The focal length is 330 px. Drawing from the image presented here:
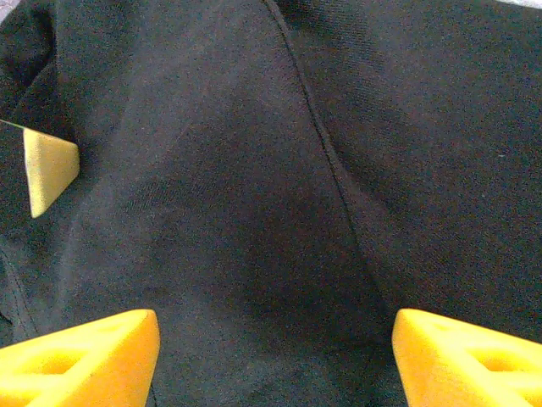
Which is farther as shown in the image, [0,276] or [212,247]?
[0,276]

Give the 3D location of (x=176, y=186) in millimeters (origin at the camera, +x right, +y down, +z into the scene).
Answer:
(-38, -5, 128)

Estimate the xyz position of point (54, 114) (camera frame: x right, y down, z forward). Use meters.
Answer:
(-0.109, -0.043, 0.163)

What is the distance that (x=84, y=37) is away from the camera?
0.153 m

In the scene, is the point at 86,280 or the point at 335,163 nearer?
the point at 335,163

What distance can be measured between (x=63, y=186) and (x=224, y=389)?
0.109 metres

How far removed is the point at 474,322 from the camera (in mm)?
100

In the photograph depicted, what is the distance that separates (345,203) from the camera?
11.1 centimetres

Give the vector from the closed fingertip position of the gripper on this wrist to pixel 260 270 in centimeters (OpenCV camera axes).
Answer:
(-0.5, -1.0, 2.6)

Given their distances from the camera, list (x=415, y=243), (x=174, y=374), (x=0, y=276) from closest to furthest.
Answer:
1. (x=415, y=243)
2. (x=174, y=374)
3. (x=0, y=276)

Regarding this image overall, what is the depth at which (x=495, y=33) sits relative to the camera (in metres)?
0.105

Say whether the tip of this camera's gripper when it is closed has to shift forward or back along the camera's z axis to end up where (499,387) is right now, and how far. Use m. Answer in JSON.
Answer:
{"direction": "back", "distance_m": 0.038}

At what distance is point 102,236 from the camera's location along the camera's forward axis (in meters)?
0.137

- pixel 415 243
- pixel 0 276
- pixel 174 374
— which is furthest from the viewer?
pixel 0 276

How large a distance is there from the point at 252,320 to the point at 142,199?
63 mm

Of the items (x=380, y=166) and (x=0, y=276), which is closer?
(x=380, y=166)

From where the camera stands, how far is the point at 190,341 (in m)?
0.125

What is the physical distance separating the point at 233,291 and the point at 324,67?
87 millimetres

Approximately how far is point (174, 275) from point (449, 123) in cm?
11.2

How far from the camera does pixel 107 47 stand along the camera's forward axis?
0.499 ft

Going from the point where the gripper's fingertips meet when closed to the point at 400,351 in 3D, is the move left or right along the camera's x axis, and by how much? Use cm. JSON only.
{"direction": "right", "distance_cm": 3.4}

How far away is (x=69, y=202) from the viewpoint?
15.3 cm

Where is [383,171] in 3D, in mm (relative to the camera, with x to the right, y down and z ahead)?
(36, -10, 109)

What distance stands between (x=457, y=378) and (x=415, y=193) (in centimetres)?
5.8

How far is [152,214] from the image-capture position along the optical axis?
130 mm

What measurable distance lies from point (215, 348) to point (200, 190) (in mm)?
59

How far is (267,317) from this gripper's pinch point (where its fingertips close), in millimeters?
25
